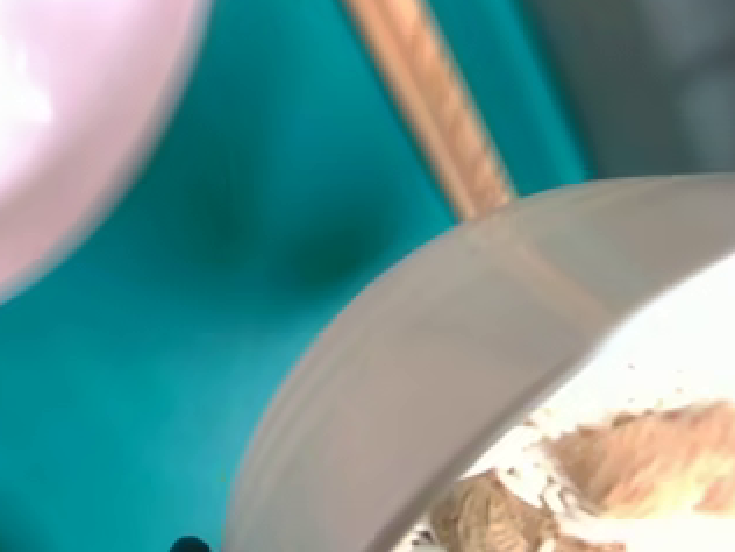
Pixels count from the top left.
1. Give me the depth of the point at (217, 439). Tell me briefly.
19.4 cm, roughly.
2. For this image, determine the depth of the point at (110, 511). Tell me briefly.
That's 19.2 cm.
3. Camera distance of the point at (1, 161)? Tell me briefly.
About 15.2 cm.
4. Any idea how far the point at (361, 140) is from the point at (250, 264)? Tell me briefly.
It comes to 3.9 cm.
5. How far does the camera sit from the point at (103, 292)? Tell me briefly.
The camera is 17.3 cm from the point at (103, 292).
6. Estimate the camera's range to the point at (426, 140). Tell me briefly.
It's 18.3 cm away.
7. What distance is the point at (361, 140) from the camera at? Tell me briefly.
The point at (361, 140) sits about 18.1 cm away.
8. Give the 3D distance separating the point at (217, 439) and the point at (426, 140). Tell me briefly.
9.1 cm
